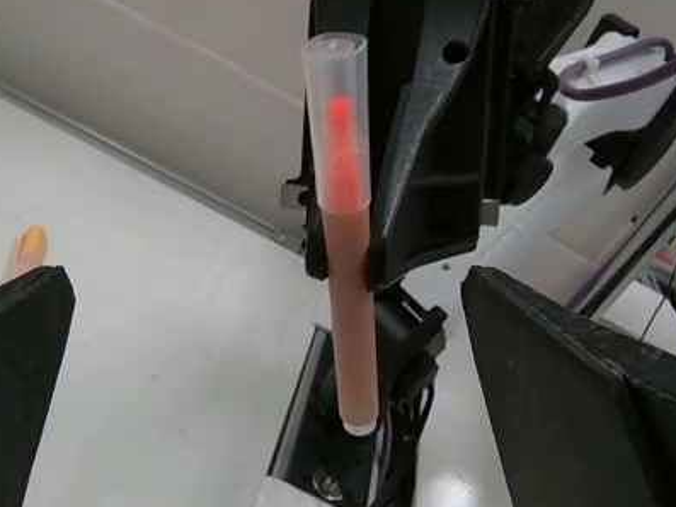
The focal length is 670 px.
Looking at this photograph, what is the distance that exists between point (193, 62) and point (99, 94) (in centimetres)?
13.7

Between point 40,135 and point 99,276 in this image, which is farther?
point 40,135

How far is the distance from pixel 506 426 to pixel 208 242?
2.062 feet

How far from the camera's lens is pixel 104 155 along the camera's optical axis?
76.3 centimetres

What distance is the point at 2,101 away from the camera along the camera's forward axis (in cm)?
75.1

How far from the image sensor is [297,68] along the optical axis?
0.76 metres

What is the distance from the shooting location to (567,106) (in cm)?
41.3

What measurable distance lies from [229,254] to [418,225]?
1.816 feet

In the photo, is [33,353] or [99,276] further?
[99,276]

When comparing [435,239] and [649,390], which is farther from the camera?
[435,239]

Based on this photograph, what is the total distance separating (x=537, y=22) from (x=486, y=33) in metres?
0.10

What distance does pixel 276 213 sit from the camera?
2.823 feet

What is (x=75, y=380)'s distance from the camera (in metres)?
0.51

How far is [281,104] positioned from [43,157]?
0.28 m

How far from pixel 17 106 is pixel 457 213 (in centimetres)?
69.9

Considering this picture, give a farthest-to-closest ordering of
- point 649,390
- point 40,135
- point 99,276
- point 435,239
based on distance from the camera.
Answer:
point 40,135 → point 99,276 → point 435,239 → point 649,390

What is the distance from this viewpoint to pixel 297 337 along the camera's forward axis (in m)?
0.68

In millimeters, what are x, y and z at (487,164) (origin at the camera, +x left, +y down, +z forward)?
(-52, -31, 235)

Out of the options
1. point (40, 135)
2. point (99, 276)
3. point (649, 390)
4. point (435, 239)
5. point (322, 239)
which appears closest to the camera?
point (649, 390)

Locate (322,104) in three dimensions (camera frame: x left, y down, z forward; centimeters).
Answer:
(0.3, -3.0, 13.2)

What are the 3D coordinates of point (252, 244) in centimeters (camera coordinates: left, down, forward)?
(9.9, -1.1, 76.7)

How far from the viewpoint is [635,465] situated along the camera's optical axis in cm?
8.1

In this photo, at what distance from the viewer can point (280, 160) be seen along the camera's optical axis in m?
0.82
